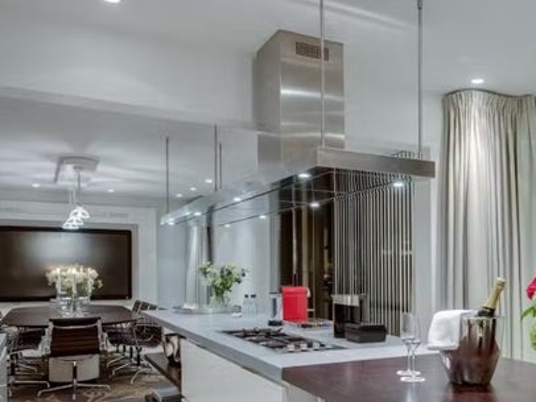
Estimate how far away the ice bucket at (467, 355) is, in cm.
188.5
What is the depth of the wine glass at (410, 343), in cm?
206.6
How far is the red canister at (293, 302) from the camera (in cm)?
385.2
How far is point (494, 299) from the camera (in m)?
1.954
